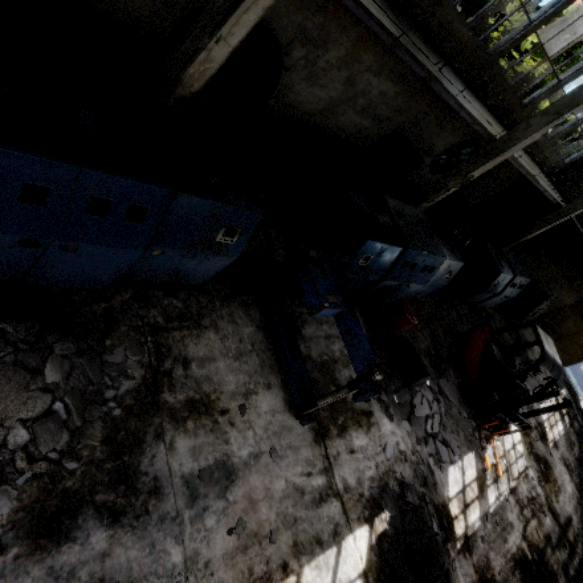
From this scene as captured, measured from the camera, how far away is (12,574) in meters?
3.96

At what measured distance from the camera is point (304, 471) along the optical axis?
6.85m

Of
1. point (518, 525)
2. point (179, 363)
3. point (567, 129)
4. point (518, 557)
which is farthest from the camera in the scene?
point (567, 129)

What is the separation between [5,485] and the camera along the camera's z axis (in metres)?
4.15

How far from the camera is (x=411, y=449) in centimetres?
918

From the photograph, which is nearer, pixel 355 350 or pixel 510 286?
pixel 355 350

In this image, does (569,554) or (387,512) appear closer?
(387,512)

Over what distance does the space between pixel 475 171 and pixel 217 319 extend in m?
9.06

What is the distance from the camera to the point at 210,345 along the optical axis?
655 cm

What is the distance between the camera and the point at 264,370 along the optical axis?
7.14 meters

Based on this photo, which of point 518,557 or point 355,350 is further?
point 518,557

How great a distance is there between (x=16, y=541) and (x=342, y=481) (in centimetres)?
475

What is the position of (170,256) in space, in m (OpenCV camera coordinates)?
(-1.61, -0.49, 5.59)

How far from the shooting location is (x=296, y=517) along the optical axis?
6.38m

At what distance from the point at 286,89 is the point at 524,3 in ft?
21.9

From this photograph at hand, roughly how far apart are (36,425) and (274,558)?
3.51m

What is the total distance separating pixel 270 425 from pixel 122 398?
7.86 feet

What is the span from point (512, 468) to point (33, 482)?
12066 mm

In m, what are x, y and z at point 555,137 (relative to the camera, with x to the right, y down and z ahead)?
(11.54, -6.80, 17.99)

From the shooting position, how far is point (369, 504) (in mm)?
7576

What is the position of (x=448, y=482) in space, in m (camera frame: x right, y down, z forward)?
(3.37, 4.05, 9.64)

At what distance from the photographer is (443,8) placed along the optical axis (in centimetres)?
982

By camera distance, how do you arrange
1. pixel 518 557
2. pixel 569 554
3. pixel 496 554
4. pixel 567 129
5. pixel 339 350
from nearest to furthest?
pixel 339 350
pixel 496 554
pixel 518 557
pixel 569 554
pixel 567 129
